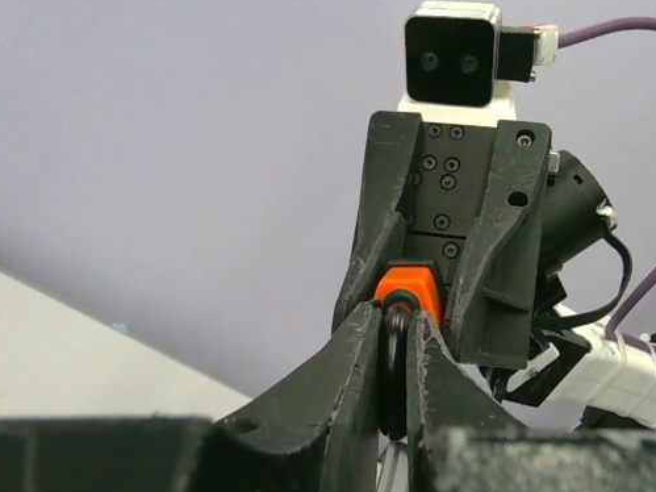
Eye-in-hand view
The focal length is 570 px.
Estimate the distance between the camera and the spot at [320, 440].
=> 2.6 in
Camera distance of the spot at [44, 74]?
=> 32.2 in
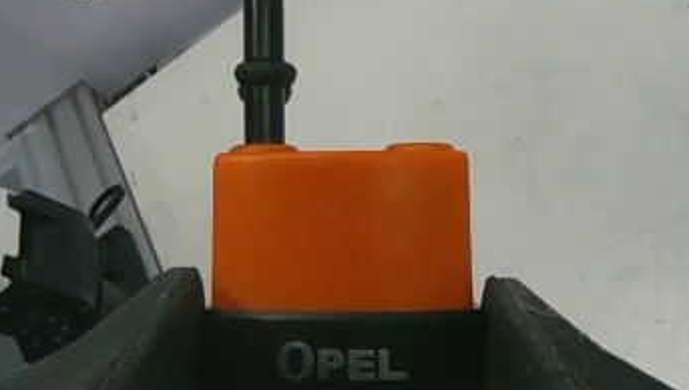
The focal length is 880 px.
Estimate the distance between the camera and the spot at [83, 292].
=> 21.6 in
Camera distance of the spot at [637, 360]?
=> 19.1 in
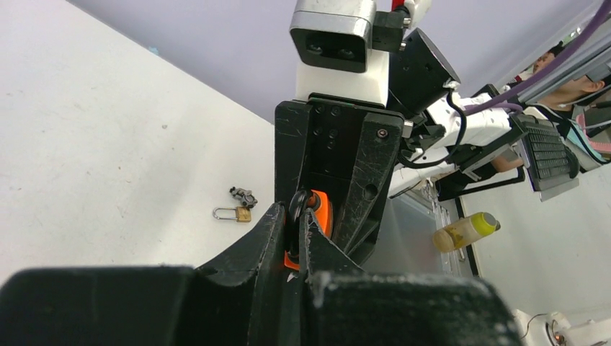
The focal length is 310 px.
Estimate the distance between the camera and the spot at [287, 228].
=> 5.3 in
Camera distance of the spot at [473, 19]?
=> 25.5 in
